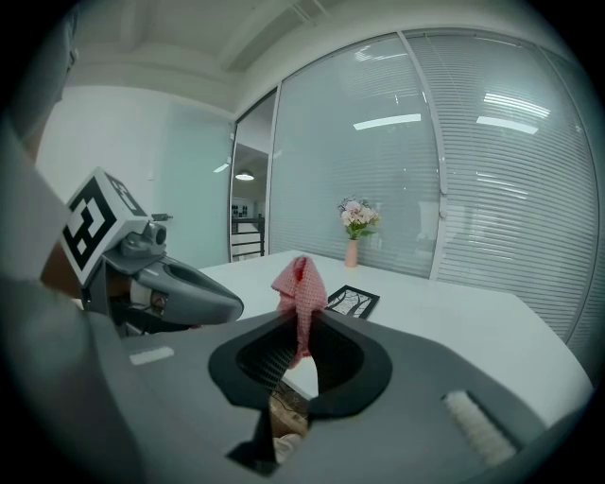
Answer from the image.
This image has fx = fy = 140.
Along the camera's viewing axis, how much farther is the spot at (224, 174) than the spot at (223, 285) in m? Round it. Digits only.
1.16
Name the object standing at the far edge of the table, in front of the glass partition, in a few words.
A vase of flowers
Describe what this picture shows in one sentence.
A wide-angle view from a gripper shows a white table in a room with glass partitions and blinds, with a second gripper-like device bearing a black-and-white marker cube on the left.
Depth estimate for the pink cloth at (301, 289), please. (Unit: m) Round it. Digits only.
0.10
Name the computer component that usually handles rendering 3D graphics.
The graphics card (GPU)
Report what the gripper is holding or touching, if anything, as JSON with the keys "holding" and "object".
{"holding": true, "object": "pink cloth"}
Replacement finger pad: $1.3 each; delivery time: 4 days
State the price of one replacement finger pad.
One replacement finger pad costs $1.3.
